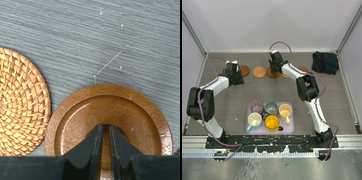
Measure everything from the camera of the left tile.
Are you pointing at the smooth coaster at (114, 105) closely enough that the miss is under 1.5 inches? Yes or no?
Yes.
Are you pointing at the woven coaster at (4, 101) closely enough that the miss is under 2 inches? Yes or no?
No.
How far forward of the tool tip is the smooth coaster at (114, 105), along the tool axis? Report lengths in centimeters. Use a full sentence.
In the pointing direction, the distance still to close between the jaws and the smooth coaster at (114, 105) is 1.2 centimeters.
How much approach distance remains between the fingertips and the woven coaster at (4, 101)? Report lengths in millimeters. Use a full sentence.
Measured along the approach axis, the fingertips are short of the woven coaster at (4, 101) by 23 millimeters.
